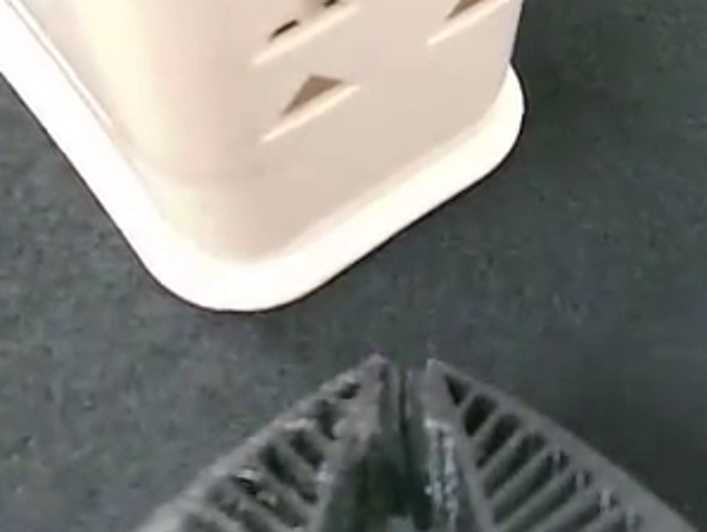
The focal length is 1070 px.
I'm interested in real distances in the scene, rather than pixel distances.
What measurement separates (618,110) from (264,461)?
0.104 m

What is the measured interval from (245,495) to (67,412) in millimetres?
65

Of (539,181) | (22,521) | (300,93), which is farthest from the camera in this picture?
(539,181)

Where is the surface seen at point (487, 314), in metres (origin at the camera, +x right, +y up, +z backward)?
(0.021, -0.008, -0.169)

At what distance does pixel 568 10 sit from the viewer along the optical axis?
0.195 m

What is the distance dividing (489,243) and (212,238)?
45 millimetres

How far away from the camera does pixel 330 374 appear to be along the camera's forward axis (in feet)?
0.542

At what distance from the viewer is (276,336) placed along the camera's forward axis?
168mm

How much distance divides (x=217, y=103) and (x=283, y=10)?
1.4 centimetres

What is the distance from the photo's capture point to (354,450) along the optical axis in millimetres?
114

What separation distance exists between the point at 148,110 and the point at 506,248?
6.8cm

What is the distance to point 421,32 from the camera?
5.44 inches

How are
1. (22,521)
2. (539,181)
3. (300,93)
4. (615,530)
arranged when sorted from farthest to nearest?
(539,181), (22,521), (300,93), (615,530)

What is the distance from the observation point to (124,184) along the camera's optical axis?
17.4 centimetres

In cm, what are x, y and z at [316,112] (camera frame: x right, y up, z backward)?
(-0.5, 1.9, -13.8)

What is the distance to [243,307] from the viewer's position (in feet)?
0.551

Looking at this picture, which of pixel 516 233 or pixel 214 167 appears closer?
pixel 214 167

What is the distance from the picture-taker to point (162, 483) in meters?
0.158

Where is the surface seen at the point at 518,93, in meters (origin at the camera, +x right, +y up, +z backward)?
(0.028, 0.030, -0.184)

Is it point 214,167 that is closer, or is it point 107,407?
point 214,167

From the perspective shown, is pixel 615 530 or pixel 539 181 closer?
pixel 615 530

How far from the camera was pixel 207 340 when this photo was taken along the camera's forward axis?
0.168 meters

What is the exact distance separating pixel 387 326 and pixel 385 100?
0.039m
